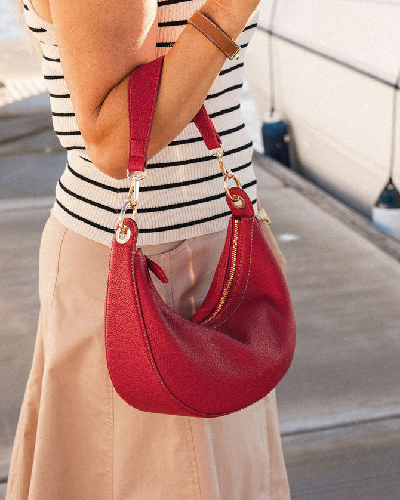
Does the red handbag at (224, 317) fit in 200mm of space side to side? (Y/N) N
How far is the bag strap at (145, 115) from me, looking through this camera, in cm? 115.2cm from the camera.
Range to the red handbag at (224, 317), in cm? It's 132.1cm away.
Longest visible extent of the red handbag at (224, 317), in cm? I make the red handbag at (224, 317) about 51.5cm.
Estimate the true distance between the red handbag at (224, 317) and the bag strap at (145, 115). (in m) About 0.347m, straight-line.
